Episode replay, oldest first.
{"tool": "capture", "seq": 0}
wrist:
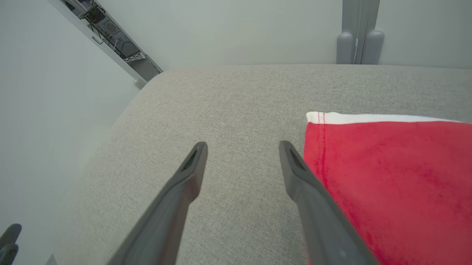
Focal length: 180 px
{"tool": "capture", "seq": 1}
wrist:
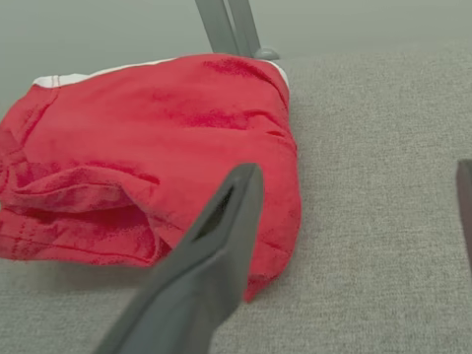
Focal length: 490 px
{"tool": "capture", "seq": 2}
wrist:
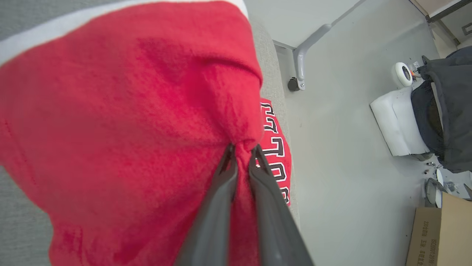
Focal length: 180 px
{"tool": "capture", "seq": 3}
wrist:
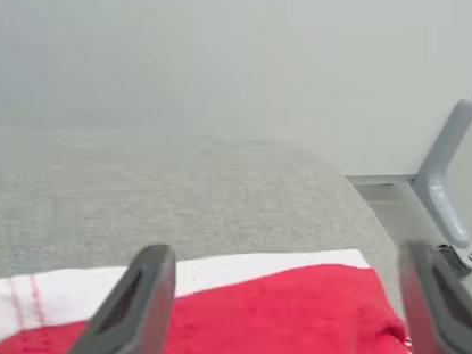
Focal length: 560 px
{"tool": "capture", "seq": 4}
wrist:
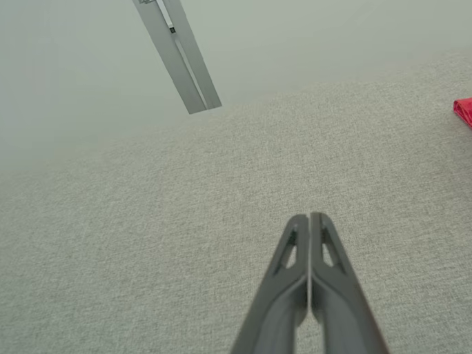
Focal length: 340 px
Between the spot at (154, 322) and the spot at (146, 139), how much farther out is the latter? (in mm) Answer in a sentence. Depth difference is 219 mm.
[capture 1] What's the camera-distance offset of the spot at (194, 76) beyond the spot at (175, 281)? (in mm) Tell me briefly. 224 mm, approximately.
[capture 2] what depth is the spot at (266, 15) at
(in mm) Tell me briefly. About 663 mm.
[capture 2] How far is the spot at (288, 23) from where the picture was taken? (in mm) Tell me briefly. About 702 mm.
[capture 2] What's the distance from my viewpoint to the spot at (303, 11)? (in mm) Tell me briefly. Looks like 656 mm.
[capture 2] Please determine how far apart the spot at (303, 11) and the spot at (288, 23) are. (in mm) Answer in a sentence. It's about 68 mm.
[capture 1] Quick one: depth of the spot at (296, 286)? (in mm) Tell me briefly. About 234 mm from the camera.
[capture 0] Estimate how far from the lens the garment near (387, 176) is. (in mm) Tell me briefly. Depth: 120 mm.
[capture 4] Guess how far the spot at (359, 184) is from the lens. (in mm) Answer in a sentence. I'd say 237 mm.
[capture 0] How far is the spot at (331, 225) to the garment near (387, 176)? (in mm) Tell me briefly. roughly 92 mm
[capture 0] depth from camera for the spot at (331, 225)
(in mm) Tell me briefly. 60 mm from the camera.
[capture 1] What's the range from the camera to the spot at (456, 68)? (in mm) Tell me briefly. Close to 346 mm.
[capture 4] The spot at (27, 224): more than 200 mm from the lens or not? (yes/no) yes
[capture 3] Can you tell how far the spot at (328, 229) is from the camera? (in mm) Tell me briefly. Looks like 364 mm.
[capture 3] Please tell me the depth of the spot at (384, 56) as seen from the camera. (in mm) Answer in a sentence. Its depth is about 799 mm.
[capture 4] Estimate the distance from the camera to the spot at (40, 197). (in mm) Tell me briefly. About 384 mm.
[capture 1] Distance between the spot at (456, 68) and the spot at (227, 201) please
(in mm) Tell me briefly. Approximately 312 mm.
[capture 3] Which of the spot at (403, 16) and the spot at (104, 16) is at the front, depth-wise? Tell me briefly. The spot at (104, 16), I think.
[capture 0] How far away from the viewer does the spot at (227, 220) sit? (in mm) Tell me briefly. Roughly 208 mm from the viewpoint.
